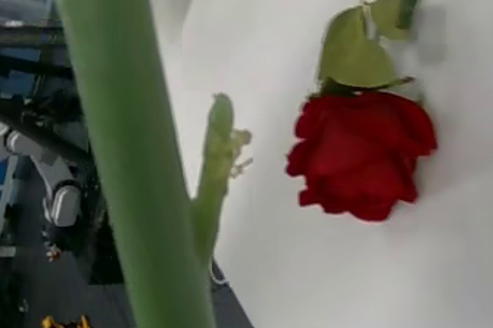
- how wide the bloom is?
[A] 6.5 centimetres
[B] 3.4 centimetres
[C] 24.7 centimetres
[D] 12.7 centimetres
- [A] 6.5 centimetres
